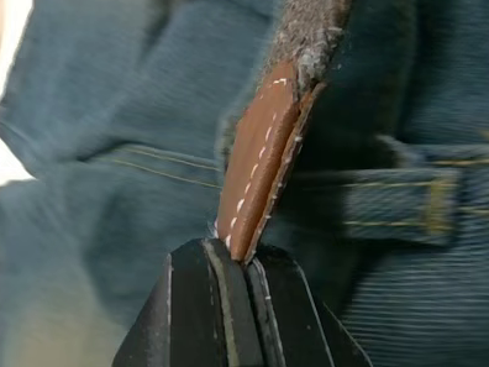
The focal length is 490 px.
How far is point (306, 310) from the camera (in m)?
0.067
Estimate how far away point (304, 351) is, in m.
0.061
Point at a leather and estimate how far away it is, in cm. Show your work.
Location: (272, 127)
Edges: (224, 240), (295, 73)
Apparent size = √((295 − 224)² + (240 − 73)²) = 181 px
True size ≈ 2.9 cm
Distance = focal length × true size / apparent size = 490 × 2.9 / 181 = 7.9 cm
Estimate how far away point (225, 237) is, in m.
0.082
